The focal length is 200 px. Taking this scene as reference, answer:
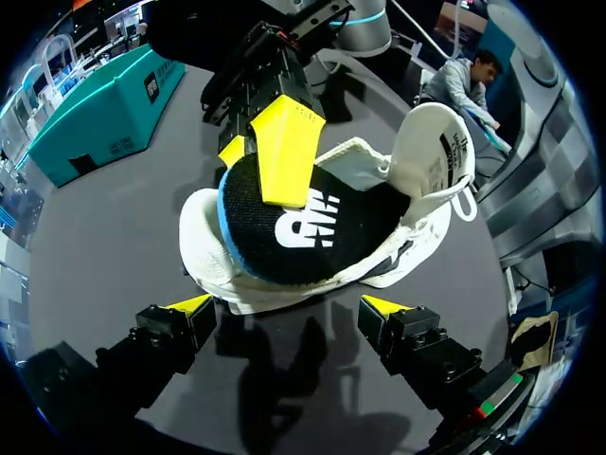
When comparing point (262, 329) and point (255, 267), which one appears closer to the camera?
point (255, 267)

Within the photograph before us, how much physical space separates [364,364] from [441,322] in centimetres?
12.1

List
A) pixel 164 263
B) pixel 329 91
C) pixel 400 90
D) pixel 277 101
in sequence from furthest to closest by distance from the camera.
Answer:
pixel 400 90
pixel 329 91
pixel 164 263
pixel 277 101

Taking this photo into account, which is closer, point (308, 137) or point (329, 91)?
point (308, 137)

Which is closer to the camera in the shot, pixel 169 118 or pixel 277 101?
pixel 277 101

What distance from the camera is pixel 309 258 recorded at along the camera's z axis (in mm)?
82

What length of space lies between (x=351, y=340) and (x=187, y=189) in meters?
0.26

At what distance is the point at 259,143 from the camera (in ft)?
0.23

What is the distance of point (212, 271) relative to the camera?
9.1cm

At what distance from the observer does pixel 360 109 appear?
352mm

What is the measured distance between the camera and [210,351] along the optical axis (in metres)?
0.15

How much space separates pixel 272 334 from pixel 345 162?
160 mm

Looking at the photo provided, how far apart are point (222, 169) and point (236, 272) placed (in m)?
0.19

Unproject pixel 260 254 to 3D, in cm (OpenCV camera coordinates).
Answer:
(-1.2, 0.9, 6.8)

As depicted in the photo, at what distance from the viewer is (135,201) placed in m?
0.21

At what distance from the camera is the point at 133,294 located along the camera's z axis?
15.9 cm

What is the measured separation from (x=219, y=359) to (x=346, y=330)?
0.421ft

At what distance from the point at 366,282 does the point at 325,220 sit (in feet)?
0.43

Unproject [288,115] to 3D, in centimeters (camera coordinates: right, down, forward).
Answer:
(-0.3, -4.0, 6.4)

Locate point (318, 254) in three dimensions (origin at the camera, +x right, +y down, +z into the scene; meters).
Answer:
(0.010, 0.012, 0.087)

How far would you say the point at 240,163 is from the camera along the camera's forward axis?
7.0 cm

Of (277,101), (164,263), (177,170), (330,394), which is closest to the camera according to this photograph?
(277,101)

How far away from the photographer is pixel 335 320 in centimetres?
18.1
